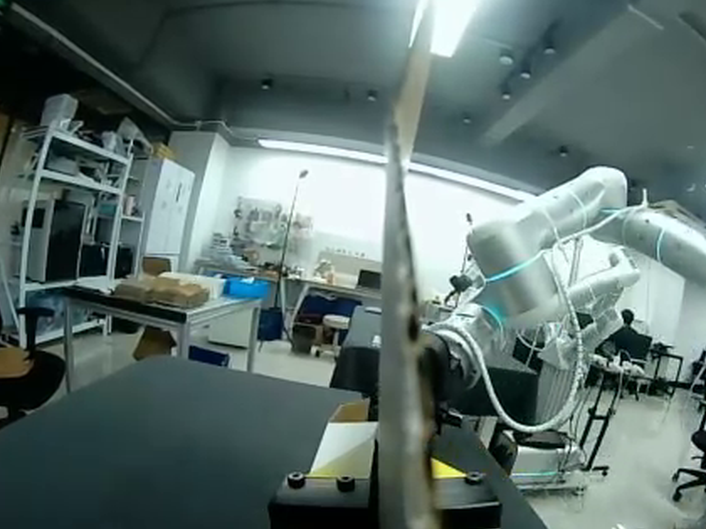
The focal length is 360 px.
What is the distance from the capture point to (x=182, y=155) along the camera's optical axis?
4.181 m

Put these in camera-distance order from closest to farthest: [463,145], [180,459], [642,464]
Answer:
[180,459] < [642,464] < [463,145]

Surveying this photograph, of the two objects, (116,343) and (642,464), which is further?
(116,343)

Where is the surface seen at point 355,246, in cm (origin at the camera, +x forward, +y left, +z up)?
(480.2, -3.3, 25.2)

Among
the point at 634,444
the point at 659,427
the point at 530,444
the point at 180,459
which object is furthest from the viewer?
the point at 659,427

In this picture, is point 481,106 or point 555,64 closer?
point 555,64

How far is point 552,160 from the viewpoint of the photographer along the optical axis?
4.343 m

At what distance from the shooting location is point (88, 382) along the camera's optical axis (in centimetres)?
179.2

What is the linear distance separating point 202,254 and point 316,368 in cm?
245.0

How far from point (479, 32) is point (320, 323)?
3.422m

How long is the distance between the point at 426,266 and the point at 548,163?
2.352m

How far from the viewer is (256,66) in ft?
12.428

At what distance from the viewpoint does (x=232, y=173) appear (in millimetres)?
4825

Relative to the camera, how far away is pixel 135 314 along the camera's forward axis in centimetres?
122.4

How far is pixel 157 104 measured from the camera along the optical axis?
3567mm

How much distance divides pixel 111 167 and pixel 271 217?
239.2 centimetres

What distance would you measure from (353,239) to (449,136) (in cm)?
191.0

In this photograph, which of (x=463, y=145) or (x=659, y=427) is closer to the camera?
(x=659, y=427)

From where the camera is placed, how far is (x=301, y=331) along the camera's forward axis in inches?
148.80

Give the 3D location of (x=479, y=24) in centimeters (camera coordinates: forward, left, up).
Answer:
(239.5, -100.2, 213.0)

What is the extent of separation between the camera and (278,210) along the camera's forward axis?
15.807ft

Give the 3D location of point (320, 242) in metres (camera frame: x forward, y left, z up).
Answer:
(4.795, 0.444, 0.301)

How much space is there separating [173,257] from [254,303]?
2.637m
